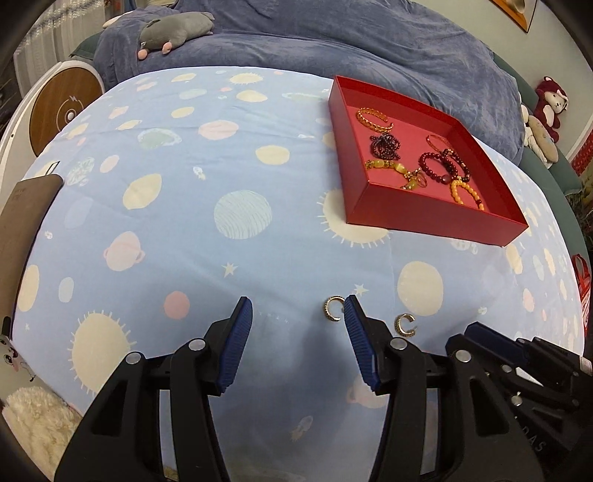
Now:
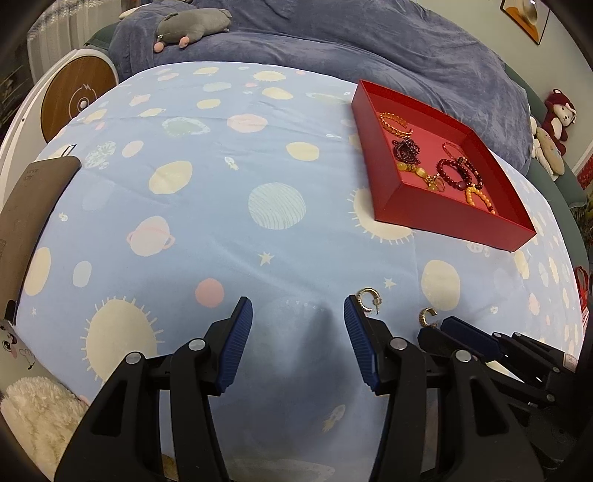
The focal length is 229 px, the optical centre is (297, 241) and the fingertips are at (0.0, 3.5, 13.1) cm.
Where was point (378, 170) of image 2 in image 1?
[349, 170]
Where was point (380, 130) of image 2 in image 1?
[352, 127]
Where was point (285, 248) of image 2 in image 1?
[249, 258]
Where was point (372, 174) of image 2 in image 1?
[344, 174]
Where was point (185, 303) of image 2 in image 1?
[155, 316]
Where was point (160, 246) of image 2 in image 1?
[132, 260]
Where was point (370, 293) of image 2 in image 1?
[338, 301]
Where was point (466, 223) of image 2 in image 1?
[448, 220]
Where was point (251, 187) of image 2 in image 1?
[218, 196]
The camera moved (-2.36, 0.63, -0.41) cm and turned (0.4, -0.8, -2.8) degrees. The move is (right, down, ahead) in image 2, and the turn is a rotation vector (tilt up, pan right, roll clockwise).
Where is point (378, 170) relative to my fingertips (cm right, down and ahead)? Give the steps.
In image 1: (349, 170)
Lens distortion: too large to triangulate
Depth ≈ 19.1 cm
Right of the camera ≈ 7.4 cm
Down from the camera ≈ -6.4 cm
Offset = (right, down, depth) − fingertips = (7.4, -6.4, 19.1) − (0.0, 3.5, 13.1) = (7.4, -9.9, 6.0) cm
Would the fingertips close on that exact spot? no
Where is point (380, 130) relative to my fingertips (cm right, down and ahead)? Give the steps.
In image 1: (352, 127)
Lens distortion: too large to triangulate
Depth ≈ 18.9 cm
Right of the camera ≈ 8.0 cm
Down from the camera ≈ -10.6 cm
Offset = (right, down, depth) − fingertips = (8.0, -10.6, 18.9) − (0.0, 3.5, 13.1) = (8.0, -14.1, 5.8) cm
Would the fingertips close on that exact spot? no
